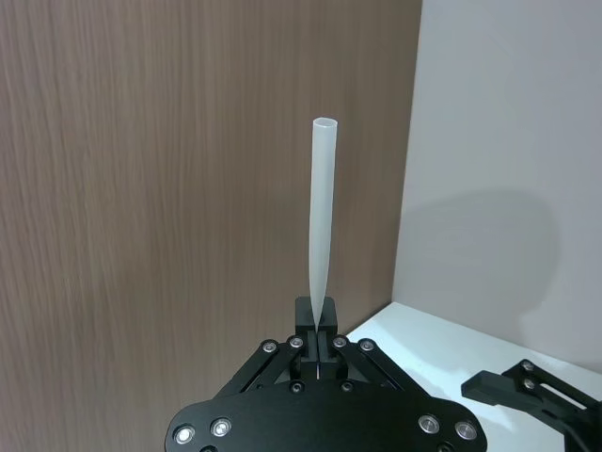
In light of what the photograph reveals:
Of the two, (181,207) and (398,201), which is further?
(398,201)

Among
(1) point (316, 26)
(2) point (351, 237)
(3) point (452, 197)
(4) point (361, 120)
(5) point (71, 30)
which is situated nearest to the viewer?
(5) point (71, 30)

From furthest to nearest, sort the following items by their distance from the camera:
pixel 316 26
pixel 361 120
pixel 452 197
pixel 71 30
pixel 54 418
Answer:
1. pixel 452 197
2. pixel 361 120
3. pixel 316 26
4. pixel 54 418
5. pixel 71 30

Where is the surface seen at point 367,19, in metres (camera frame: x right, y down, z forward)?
(0.092, -0.285, 0.502)

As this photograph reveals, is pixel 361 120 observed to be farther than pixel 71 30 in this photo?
Yes

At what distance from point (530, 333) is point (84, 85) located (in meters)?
0.720

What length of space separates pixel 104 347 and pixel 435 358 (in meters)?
0.493

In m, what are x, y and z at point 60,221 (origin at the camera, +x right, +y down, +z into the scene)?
(-0.175, -0.005, 0.269)

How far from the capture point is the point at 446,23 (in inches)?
23.01

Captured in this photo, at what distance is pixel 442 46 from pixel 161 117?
494 mm

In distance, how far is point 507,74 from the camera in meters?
0.552

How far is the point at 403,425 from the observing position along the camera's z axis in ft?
0.355

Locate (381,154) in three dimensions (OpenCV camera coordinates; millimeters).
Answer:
(134, -120, 611)

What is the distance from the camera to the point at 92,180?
0.279 meters

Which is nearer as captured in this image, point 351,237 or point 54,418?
point 54,418

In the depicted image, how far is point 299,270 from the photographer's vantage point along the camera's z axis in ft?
1.672

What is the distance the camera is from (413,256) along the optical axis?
2.385 feet

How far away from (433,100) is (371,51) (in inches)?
6.59

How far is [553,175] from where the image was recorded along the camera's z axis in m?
0.551

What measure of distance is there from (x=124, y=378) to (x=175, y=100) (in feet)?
0.832

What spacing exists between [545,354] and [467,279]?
0.172 meters

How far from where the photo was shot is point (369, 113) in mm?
556

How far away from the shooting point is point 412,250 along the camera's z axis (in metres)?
0.725
